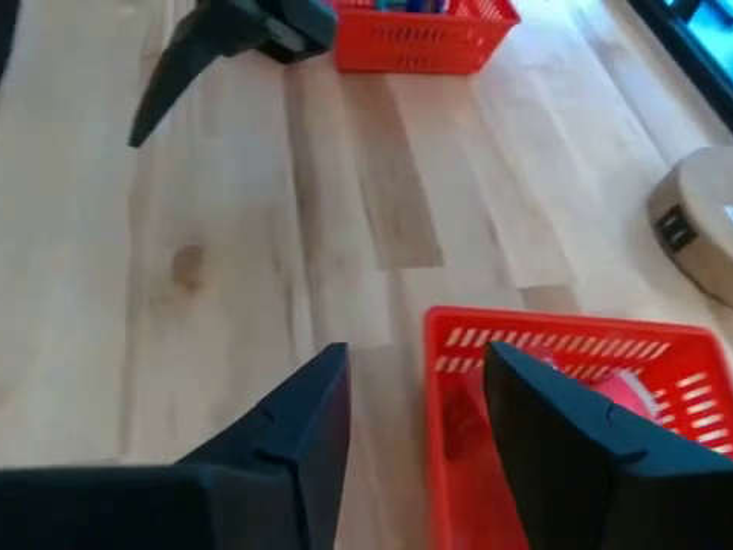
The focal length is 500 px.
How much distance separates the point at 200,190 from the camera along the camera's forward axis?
0.31m

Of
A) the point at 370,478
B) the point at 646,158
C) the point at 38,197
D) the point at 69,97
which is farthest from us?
the point at 646,158

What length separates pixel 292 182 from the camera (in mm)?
328

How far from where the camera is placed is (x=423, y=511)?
23.0 centimetres

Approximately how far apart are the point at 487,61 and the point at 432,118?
10.5 centimetres

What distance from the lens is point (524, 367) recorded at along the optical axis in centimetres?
8.8

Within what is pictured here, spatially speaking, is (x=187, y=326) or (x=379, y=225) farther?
(x=379, y=225)

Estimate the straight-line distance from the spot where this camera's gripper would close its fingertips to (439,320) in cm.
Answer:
12.1

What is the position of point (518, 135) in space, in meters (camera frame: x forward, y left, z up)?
(0.393, -0.122, 0.112)

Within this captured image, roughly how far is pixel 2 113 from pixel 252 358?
9.24 inches

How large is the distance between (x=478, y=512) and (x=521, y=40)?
428 mm

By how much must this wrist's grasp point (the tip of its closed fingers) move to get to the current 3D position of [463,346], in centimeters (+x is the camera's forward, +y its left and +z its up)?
(13.5, -3.4, -1.6)

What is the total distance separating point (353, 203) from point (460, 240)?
0.243ft

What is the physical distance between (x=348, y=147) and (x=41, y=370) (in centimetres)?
22.9

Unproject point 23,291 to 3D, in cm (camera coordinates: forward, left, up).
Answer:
(25.9, 17.7, -0.8)

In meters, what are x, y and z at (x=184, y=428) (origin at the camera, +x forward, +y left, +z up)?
(0.234, 0.085, -0.072)

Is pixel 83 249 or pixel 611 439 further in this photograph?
pixel 83 249

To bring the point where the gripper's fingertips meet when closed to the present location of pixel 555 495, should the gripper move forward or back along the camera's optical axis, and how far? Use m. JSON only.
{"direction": "back", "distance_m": 0.036}

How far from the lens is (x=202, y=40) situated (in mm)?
219

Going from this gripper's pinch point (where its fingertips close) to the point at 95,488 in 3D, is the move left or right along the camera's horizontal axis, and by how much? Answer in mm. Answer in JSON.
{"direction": "left", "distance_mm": 33}

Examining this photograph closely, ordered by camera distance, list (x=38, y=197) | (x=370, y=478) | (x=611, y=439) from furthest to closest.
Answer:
(x=38, y=197) → (x=370, y=478) → (x=611, y=439)

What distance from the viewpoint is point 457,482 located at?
0.787ft

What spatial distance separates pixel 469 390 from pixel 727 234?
21.5 centimetres

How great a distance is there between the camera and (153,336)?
256mm

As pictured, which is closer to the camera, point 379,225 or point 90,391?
point 90,391

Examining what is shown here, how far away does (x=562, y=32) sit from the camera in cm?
49.4

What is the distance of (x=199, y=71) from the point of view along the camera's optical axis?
22.4 centimetres
